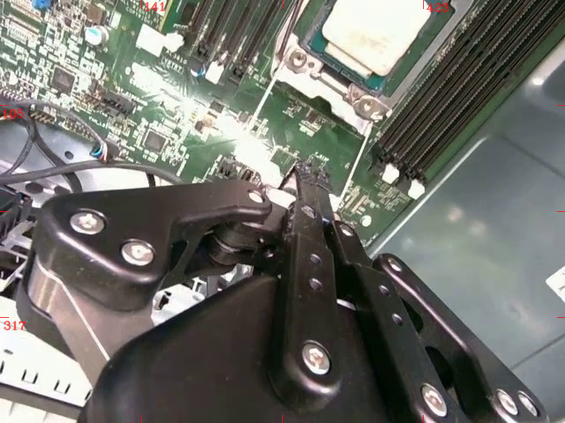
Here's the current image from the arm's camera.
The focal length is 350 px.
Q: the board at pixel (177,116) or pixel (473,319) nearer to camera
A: pixel (473,319)
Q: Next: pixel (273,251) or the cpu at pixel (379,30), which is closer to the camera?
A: pixel (273,251)
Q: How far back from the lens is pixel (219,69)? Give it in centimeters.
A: around 17.6 centimeters
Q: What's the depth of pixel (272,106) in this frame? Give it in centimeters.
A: around 20.3 centimeters
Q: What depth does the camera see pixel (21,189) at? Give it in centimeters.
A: around 23.9 centimeters
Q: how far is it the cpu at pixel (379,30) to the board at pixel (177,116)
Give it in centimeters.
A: around 12.0 centimeters
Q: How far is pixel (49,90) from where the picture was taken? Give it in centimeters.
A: around 19.9 centimeters
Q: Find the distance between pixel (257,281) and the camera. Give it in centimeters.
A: around 8.3 centimeters
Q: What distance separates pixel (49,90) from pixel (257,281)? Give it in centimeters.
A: around 19.2 centimeters
